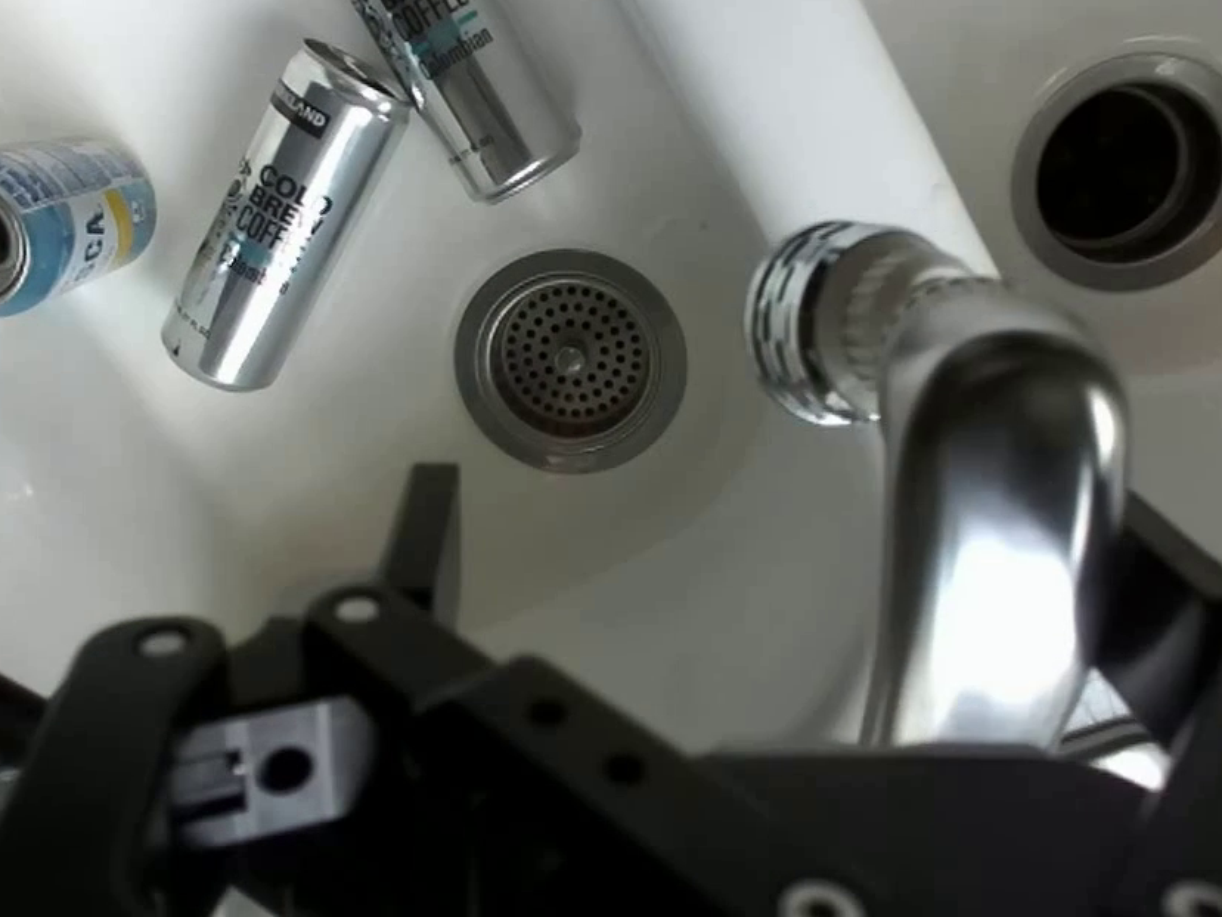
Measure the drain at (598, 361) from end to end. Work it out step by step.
Real size ≈ 11.4 cm
Edge pixels: (455, 361), (685, 361)
Size in pixels = 685 - 455 = 230 px
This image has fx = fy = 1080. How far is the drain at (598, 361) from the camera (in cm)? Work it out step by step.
Distance from the camera = focal length * real size / size in pixels = 1080 * 11.4 / 230 = 53.5 cm
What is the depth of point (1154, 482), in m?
0.54
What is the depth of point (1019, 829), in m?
0.09
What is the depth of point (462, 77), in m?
0.44
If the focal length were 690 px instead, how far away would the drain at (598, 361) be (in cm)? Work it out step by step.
Distance from the camera = focal length * real size / size in pixels = 690 * 11.4 / 230 = 34.2 cm
